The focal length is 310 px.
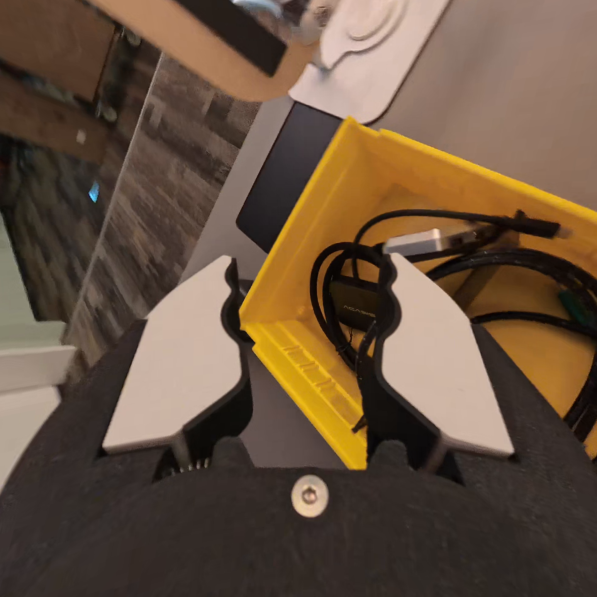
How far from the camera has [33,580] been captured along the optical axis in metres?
0.047

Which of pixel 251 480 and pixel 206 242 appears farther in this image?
pixel 206 242

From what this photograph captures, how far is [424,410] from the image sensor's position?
67 mm

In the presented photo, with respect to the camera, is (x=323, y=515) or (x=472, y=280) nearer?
(x=323, y=515)

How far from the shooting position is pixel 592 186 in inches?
8.64

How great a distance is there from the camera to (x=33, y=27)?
1.901 m

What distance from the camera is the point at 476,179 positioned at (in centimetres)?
18.8

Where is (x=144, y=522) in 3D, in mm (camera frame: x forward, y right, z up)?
(50, -23, -33)

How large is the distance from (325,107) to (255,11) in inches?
7.06

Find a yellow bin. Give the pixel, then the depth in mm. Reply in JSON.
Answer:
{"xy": [348, 163], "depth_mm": 261}

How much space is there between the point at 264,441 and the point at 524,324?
0.324m

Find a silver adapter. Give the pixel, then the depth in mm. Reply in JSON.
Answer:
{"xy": [420, 242], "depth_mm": 173}

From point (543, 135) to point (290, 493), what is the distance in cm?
32.1

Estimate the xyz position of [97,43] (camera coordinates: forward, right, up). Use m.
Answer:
(2.117, -1.393, 1.779)

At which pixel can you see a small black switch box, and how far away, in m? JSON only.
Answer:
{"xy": [352, 304], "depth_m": 0.297}

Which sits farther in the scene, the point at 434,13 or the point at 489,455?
the point at 434,13

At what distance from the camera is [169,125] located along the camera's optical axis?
2.012 m

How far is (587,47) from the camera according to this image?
22.1cm

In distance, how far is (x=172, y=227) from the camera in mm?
1926

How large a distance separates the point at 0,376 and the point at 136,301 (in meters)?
1.390
